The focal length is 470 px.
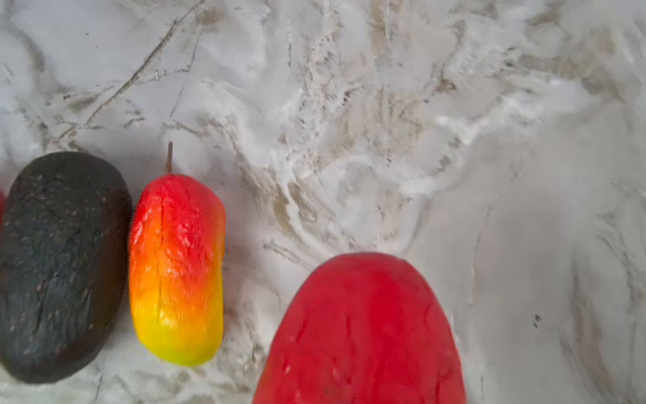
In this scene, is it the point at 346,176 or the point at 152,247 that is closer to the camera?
the point at 152,247

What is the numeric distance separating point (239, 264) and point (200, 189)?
4.6 centimetres

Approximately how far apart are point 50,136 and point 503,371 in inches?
10.41

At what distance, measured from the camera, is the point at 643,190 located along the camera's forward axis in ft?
0.936

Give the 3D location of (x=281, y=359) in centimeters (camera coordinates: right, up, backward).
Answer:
(-0.8, -2.9, -9.4)

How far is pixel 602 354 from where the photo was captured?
26.5 centimetres

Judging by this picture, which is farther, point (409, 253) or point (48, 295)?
point (409, 253)

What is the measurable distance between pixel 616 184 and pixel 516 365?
0.409 ft

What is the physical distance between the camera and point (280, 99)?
26.6 centimetres

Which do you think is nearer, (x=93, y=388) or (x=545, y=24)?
(x=93, y=388)

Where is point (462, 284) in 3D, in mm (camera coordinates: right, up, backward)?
(79, -43, -262)

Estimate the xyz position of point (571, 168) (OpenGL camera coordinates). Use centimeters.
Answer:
(15.4, 2.0, -28.2)

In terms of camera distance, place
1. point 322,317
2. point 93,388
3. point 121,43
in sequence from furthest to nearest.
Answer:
point 121,43
point 93,388
point 322,317

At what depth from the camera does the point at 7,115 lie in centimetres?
24.8

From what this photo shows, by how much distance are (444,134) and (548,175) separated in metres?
0.069

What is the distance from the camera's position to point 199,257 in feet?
0.688

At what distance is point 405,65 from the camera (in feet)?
0.914

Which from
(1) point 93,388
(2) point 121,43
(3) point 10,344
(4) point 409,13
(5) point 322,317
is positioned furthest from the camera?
(4) point 409,13

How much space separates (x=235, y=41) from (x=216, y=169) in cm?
6.9

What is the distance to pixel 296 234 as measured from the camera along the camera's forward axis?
0.838 ft

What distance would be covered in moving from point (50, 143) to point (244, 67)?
0.338 ft

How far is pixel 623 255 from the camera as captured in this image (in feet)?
0.907

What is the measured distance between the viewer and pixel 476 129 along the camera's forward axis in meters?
0.278
